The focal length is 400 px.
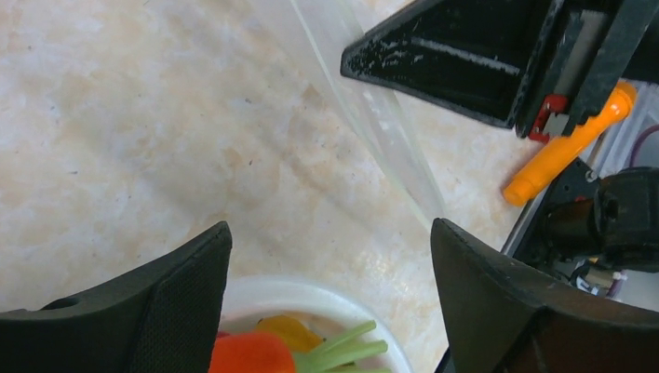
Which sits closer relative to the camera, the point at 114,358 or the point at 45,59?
the point at 114,358

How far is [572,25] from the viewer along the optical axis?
12.7 cm

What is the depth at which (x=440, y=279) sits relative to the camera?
0.135 m

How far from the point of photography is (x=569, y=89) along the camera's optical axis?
0.460 ft

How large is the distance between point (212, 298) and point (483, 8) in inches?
5.66

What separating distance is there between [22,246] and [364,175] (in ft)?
0.948

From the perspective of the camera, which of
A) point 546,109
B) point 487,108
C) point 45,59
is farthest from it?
point 45,59

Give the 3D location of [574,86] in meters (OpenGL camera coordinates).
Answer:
(0.086, 0.035, -0.139)

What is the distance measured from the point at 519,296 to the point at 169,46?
1.216ft

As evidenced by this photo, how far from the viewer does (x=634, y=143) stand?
0.529 metres

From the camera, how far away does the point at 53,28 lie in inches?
13.20

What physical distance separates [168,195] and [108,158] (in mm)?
56

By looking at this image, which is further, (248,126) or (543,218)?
(543,218)

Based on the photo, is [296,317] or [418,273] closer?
[296,317]

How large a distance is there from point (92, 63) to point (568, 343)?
38.9 centimetres

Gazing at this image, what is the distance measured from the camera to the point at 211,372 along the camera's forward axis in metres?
0.173

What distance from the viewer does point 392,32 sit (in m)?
0.170

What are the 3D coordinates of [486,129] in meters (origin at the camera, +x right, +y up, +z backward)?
(0.182, 0.066, -0.463)

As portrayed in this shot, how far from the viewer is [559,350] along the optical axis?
0.213ft

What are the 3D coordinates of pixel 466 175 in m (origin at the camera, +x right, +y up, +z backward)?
(0.152, 0.013, -0.442)

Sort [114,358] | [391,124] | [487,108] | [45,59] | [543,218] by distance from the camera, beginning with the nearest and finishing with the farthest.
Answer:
[114,358]
[487,108]
[391,124]
[45,59]
[543,218]

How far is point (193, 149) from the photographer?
13.95 inches

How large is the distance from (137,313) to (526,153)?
486 millimetres
